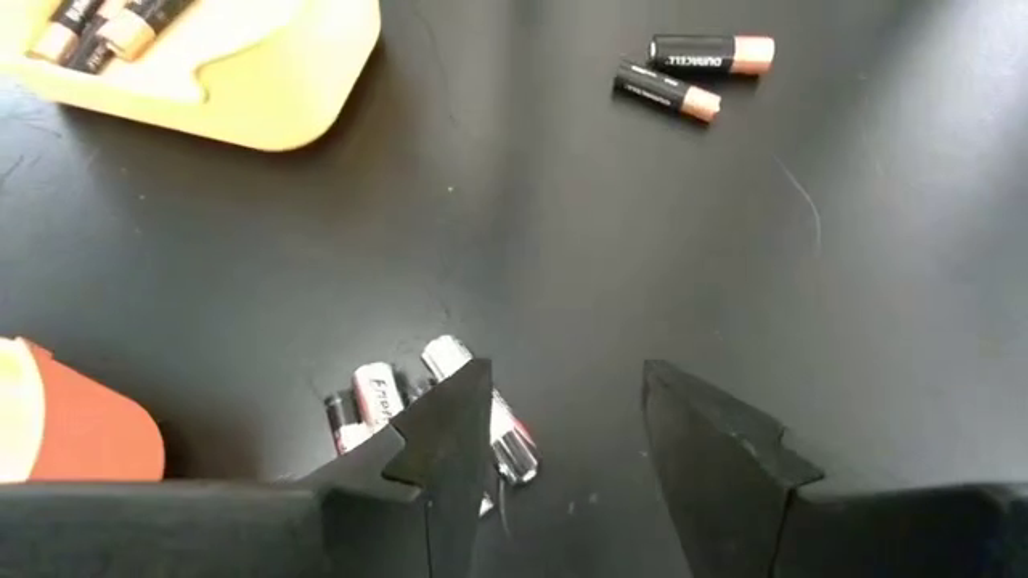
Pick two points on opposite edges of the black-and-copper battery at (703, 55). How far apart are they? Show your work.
Real size ≈ 5.2 cm
Opposite edges: (649, 55), (773, 55)
Apparent size = 773 - 649 = 124 px
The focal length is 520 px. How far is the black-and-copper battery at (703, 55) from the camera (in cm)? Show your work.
Distance = focal length · real size / apparent size = 520 · 5.2 / 124 = 21.8 cm
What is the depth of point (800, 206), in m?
0.21
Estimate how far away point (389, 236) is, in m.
0.20
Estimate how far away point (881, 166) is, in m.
0.22
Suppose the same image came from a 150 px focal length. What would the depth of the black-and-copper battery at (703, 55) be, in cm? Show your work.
Distance = focal length · real size / apparent size = 150 · 5.2 / 124 = 6.3 cm
